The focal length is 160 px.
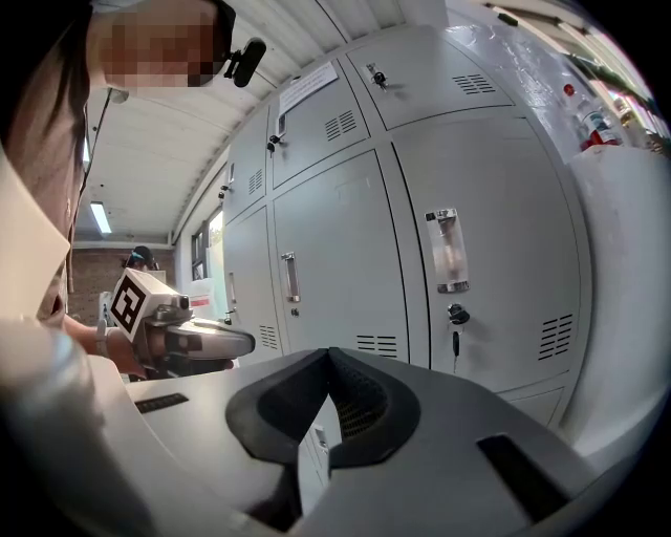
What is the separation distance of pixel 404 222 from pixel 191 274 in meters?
4.19

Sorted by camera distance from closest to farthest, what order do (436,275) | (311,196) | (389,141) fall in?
1. (436,275)
2. (389,141)
3. (311,196)

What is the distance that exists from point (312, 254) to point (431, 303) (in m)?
0.22

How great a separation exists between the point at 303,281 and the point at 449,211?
0.28m

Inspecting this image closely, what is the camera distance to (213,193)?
193.0 centimetres

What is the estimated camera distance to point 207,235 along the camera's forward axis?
2.43 m

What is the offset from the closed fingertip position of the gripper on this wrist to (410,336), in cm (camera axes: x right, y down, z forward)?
(12.2, 5.1, 10.8)

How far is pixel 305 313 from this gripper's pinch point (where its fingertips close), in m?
0.22

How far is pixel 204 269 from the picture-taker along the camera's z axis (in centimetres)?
242.1

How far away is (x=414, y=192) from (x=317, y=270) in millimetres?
212

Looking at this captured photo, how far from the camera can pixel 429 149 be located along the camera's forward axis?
0.19m

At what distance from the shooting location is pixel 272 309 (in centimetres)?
37.1

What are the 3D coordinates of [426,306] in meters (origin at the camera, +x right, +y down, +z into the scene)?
(0.131, 0.057, 0.205)

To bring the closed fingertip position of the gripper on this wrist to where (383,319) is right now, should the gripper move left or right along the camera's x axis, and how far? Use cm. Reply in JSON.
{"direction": "right", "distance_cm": 8.4}

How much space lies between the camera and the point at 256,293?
15.89 inches

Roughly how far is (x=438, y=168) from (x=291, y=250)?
0.30 metres

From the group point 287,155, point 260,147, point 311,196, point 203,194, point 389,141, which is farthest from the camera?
point 203,194

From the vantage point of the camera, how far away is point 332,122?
0.28m

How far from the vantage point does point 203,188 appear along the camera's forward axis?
1875mm

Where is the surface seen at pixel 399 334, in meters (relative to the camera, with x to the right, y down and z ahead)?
(0.101, 0.103, 0.223)

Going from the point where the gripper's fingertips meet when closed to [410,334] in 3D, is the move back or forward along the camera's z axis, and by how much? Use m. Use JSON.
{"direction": "forward", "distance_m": 0.108}

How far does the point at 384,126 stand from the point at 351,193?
0.475 feet

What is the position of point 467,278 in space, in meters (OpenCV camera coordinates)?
(0.167, 0.014, 0.166)

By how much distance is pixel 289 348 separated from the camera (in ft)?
1.13

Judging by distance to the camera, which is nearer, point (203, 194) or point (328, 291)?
point (328, 291)

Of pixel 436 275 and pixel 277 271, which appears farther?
pixel 277 271

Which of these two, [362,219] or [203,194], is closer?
[362,219]
